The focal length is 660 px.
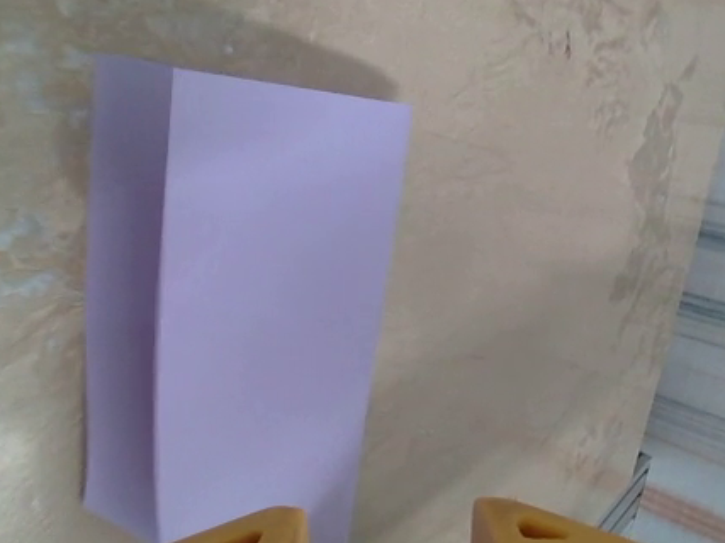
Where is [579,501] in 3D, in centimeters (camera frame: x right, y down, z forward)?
(17.4, 18.4, 52.0)

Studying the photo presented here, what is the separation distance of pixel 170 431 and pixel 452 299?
146 mm

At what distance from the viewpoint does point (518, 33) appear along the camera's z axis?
0.247m

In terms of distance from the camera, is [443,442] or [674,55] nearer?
[443,442]

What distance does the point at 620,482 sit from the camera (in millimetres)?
626

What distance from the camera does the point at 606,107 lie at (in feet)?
1.104

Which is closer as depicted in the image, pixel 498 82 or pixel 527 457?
pixel 498 82

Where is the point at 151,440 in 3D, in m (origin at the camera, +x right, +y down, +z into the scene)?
(-0.045, 0.036, 0.140)

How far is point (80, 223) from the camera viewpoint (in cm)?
13.4

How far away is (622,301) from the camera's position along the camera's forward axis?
1.490 ft

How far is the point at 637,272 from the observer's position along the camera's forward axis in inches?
18.37

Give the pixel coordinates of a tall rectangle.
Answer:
(241, 309)

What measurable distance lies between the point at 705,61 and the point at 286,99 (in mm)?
424

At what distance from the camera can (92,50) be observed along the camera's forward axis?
12.6 centimetres

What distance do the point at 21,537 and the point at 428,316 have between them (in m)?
0.154

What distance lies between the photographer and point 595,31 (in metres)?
0.300

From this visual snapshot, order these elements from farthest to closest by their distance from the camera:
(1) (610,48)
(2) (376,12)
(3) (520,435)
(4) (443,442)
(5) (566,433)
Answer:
1. (5) (566,433)
2. (3) (520,435)
3. (1) (610,48)
4. (4) (443,442)
5. (2) (376,12)

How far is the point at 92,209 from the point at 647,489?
736 mm
